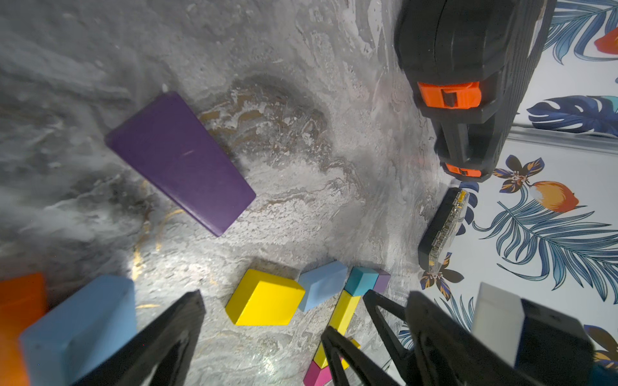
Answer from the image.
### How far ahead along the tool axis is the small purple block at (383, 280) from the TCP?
Along the gripper's pointing direction, the small purple block at (383, 280) lies ahead of the fingertips by 17.2 centimetres.

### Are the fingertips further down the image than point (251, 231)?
Yes.

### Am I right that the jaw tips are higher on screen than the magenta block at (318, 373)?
Yes.

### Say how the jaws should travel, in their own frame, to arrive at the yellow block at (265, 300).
The fingertips will meet the yellow block at (265, 300) after a gripper-frame move of 2.7 centimetres to the left, 4.8 centimetres down and 3.7 centimetres forward.

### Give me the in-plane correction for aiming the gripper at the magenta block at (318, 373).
Lining up the fingers on the magenta block at (318, 373) means moving them 1.8 centimetres to the right and 22.1 centimetres down.

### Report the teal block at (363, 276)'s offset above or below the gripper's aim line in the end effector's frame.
For the arm to point straight at the teal block at (363, 276), its up/down shift in the end effector's frame is 13.3 centimetres down.

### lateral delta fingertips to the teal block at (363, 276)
The side-to-side move that centers the gripper on the teal block at (363, 276) is 7.5 centimetres to the right.

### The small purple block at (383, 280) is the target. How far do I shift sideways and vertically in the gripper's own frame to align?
To line the gripper up with the small purple block at (383, 280) in its own frame, it should move 12.2 centimetres to the right and 18.9 centimetres down.

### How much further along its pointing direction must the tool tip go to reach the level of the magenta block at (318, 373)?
The forward distance from the fingertips along the approach axis to the magenta block at (318, 373) is 7.3 centimetres.

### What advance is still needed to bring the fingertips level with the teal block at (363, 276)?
The forward distance from the fingertips along the approach axis to the teal block at (363, 276) is 13.0 centimetres.

